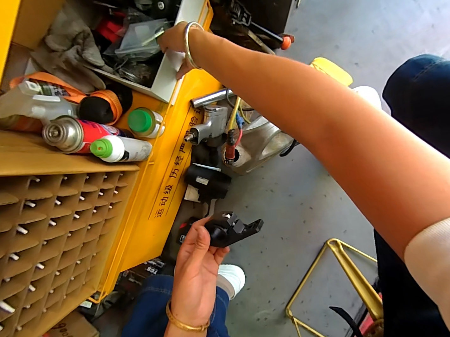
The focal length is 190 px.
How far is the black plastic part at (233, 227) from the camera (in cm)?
24.2
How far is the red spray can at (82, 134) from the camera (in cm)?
39.6
